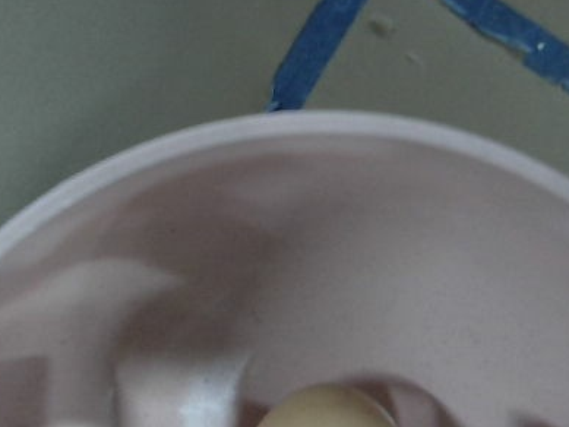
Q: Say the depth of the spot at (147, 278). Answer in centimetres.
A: The depth is 15.1 centimetres.
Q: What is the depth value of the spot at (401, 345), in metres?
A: Maybe 0.168 metres.
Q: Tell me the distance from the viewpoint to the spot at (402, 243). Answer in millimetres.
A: 151 millimetres from the camera.
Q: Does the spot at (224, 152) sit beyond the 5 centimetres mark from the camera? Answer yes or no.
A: Yes.
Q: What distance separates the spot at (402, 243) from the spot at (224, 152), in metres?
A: Approximately 0.052 metres.
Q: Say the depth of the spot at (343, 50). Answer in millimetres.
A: The camera is 167 millimetres from the spot at (343, 50).
